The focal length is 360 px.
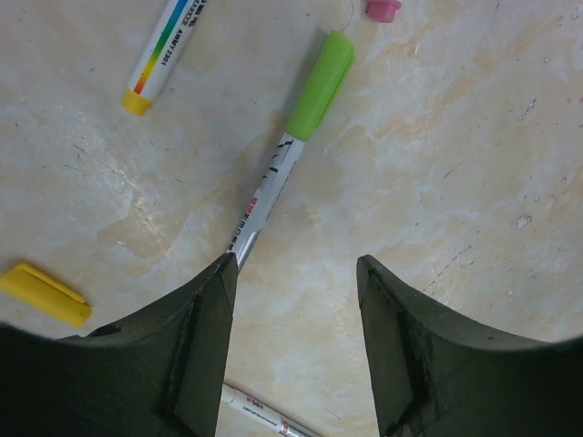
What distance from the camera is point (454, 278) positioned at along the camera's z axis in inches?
8.26

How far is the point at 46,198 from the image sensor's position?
151mm

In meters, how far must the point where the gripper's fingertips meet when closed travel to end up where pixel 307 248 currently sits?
0.035

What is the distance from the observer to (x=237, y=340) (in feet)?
0.675

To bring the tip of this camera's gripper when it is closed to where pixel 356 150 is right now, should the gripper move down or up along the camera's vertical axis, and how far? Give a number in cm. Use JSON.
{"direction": "up", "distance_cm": 5.0}

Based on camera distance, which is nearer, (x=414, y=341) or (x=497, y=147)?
(x=414, y=341)

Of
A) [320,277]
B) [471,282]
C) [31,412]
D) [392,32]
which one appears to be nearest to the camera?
[31,412]

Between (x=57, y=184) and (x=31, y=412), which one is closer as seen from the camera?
(x=31, y=412)

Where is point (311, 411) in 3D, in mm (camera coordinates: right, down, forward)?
(10, 135, 248)

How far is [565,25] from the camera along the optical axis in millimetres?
151

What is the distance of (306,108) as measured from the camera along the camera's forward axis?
0.141 m

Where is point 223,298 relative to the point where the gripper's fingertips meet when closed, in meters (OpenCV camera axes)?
(-0.026, 0.008, -0.026)

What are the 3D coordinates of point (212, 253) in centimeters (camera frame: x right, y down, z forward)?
(-4.1, 1.7, 17.6)

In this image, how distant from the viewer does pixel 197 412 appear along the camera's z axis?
3.62 inches

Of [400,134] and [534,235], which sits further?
[534,235]

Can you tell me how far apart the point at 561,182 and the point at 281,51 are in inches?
6.47

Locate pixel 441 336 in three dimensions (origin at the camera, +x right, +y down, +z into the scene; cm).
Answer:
(2.8, 2.3, 6.9)

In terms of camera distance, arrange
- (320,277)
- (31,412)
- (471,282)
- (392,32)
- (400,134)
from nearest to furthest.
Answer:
(31,412) → (392,32) → (400,134) → (320,277) → (471,282)

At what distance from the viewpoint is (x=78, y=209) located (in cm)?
15.5

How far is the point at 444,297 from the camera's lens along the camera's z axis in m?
0.216

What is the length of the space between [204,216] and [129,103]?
0.058 metres

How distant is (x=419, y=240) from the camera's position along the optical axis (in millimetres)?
193

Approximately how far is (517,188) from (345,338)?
0.129 metres

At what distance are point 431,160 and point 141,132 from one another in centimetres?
13.1

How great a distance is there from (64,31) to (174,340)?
0.119 meters

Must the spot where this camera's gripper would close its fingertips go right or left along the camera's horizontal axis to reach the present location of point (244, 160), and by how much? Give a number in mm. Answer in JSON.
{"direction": "left", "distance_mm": 24}
